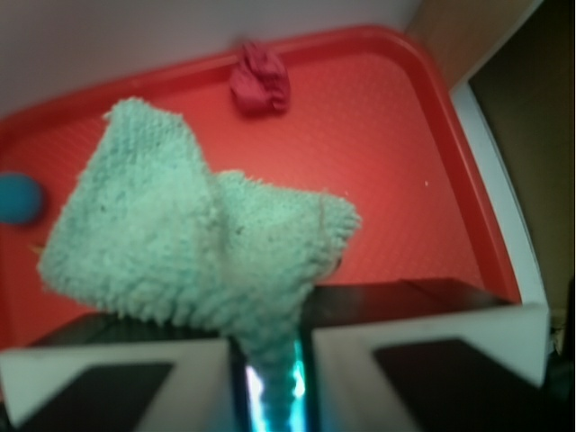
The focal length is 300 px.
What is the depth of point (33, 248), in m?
0.23
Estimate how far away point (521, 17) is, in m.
0.15
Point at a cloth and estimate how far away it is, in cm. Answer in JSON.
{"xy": [258, 80], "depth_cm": 21.7}
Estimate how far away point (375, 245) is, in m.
0.23
